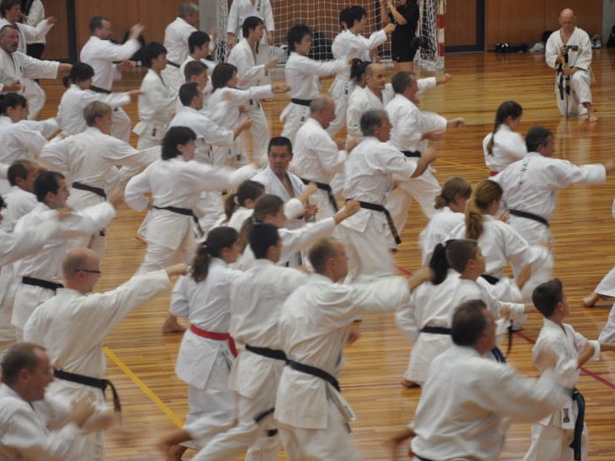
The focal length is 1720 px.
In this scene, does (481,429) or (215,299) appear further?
(215,299)

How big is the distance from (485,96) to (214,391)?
79.2 ft

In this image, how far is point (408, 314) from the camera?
11490 mm

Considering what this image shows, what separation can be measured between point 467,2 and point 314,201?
30.3 meters

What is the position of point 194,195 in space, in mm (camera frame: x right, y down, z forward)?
(-996, -305, 15155)

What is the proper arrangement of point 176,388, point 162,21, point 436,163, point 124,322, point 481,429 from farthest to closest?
1. point 162,21
2. point 436,163
3. point 124,322
4. point 176,388
5. point 481,429

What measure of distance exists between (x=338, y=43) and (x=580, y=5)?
23.0 metres

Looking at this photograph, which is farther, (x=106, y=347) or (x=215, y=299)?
(x=106, y=347)

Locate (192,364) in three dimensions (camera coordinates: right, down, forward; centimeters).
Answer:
(-71, 83, 1068)

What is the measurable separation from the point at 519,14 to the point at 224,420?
120 feet

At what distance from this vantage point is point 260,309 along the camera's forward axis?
994 centimetres

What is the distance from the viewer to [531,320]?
15595 mm

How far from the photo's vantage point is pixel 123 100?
826 inches

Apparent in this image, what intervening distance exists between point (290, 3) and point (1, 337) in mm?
29385

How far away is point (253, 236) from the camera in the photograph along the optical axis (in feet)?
33.0

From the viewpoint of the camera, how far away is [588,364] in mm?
13971

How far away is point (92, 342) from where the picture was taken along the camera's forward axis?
9782mm

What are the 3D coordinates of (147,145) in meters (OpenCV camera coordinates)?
(-2.08, -1.10, 22.36)

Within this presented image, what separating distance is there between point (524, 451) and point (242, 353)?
89.9 inches

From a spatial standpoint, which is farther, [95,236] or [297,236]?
[95,236]

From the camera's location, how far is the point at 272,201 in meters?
11.4

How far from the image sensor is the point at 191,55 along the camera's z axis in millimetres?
23471

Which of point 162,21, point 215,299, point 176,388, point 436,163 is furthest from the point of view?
point 162,21
